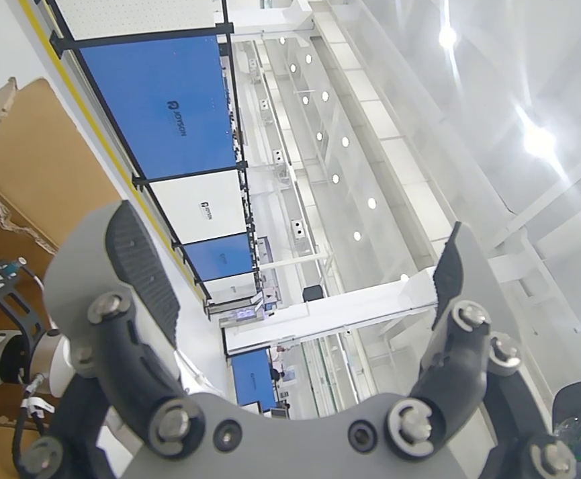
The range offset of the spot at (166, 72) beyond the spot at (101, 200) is 6ft.
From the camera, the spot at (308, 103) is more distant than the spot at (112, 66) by 21ft.
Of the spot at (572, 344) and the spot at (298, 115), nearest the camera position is the spot at (572, 344).
